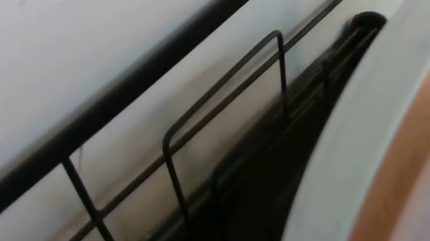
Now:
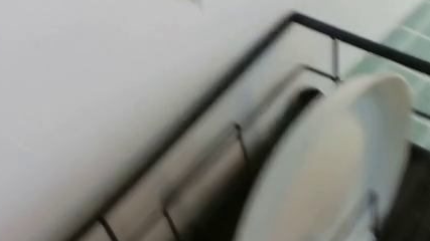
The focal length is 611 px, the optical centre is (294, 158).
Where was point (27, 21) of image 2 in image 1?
out of view
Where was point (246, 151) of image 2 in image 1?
[285, 84]
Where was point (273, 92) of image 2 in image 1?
[326, 5]
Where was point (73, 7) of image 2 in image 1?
out of view
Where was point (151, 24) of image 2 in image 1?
out of view
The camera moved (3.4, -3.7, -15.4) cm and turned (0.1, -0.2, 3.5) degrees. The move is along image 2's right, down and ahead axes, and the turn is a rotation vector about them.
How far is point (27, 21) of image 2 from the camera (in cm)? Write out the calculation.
Same point in image 1: out of view, so can't triangulate
Depth by eye ≈ 31.1 cm
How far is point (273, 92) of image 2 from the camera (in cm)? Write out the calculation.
Same point in image 1: (326, 5)
Lens distortion: small
Corrected for the turn = (326, 5) rotated by (-0.1, 0.2, -3.5) degrees = (319, 4)
Parallax in y = 4 - 92 = -88 px
Pixels from centre = 4 - 158 = -154 px
Depth = (focal length × move down - pixels from centre × move ahead) / parallax = (611 × (-3.7) - (-154) × (-15.4)) / (-88) = (-2260.7 - 2371.6) / (-88) = -4632.3 / (-88) = 52.6 cm
